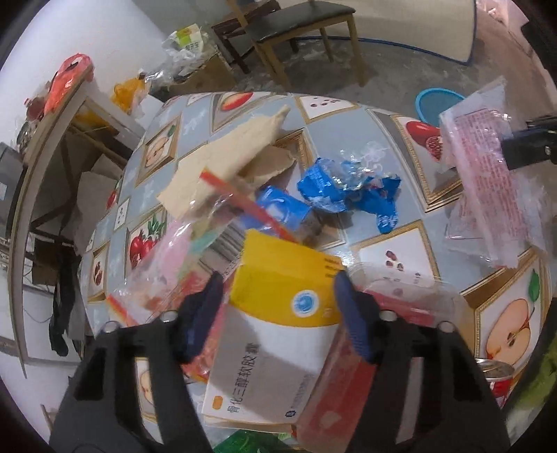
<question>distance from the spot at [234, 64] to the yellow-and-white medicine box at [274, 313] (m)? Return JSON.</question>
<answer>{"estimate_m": 1.717}</answer>
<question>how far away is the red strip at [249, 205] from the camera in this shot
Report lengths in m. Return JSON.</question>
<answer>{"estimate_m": 0.136}</answer>
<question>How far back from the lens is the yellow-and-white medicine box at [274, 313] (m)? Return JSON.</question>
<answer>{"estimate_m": 0.109}</answer>
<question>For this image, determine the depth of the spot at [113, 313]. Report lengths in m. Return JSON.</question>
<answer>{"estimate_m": 0.268}</answer>
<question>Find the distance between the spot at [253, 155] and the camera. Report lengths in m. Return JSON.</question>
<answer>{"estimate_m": 0.174}</answer>
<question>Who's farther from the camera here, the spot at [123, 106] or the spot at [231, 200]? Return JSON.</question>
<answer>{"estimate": "spot at [123, 106]"}</answer>
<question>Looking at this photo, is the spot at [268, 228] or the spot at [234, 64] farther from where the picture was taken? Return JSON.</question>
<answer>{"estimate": "spot at [234, 64]"}</answer>
